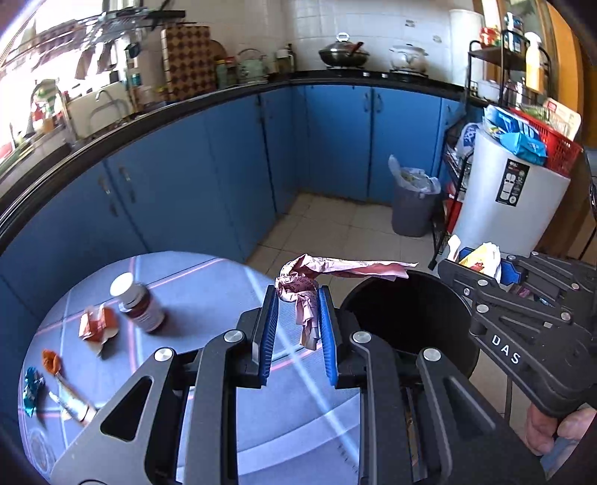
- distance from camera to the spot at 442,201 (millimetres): 1055
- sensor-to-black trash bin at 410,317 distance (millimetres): 390
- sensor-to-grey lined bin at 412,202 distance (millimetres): 1023
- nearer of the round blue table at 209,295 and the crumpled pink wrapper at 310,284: crumpled pink wrapper
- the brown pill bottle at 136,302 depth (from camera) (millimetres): 185
